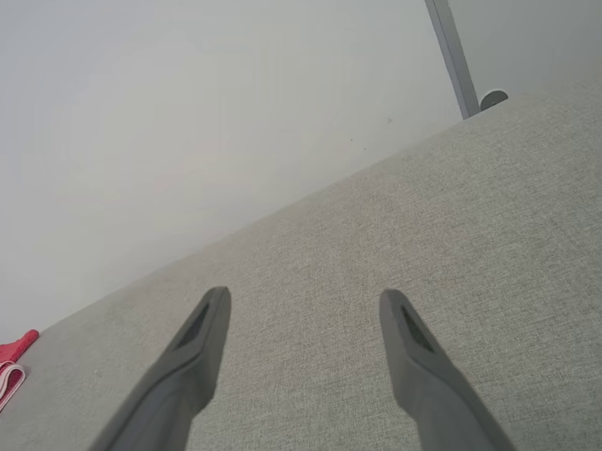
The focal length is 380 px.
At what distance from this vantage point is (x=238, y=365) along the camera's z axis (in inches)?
10.23

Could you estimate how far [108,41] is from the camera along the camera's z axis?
548mm

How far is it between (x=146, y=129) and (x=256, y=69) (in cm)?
20.8

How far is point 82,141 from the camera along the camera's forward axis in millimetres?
637

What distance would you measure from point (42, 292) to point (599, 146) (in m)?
0.994

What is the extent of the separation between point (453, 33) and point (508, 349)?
1.754 ft

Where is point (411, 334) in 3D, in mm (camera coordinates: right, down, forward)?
(25, 25, 87)

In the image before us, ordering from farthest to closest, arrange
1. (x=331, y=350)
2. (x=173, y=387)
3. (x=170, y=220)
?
1. (x=170, y=220)
2. (x=331, y=350)
3. (x=173, y=387)

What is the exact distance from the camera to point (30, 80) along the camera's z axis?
22.81 inches

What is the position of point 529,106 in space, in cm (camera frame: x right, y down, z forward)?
(19.7, -10.3, 32.9)

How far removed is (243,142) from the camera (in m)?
0.631

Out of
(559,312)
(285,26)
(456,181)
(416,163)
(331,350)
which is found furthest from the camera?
(285,26)

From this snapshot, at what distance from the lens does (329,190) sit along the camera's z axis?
399mm

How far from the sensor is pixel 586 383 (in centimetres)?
15.1

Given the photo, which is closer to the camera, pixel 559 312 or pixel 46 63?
pixel 559 312

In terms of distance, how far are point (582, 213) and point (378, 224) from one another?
13.1cm

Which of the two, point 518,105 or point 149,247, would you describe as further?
point 149,247

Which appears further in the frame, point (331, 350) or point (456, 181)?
point (456, 181)

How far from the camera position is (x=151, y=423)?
0.224 feet

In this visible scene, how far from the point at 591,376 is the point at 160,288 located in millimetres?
397

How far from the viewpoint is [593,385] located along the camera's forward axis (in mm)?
149

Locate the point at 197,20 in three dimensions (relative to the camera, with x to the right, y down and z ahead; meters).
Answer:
(-0.143, -0.285, 0.531)

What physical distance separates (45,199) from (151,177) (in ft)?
0.715
